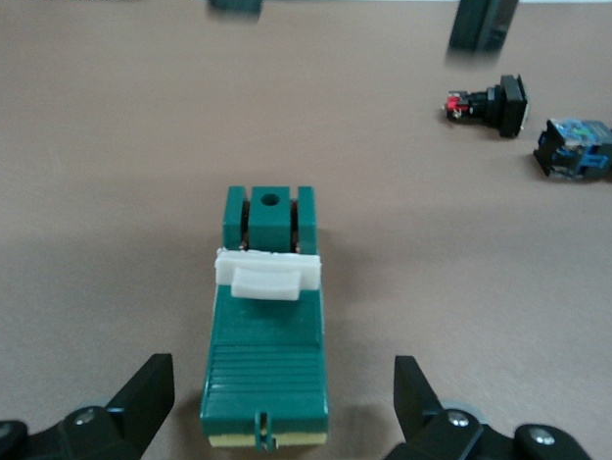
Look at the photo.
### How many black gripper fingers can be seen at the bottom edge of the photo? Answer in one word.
Two

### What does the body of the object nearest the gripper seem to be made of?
Hard plastic

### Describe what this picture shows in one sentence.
A green device with a white piece across it lies on a plain brownish surface between two black gripper fingers, with a few small dark parts farther back.

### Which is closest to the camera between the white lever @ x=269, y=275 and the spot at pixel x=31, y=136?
The white lever @ x=269, y=275.

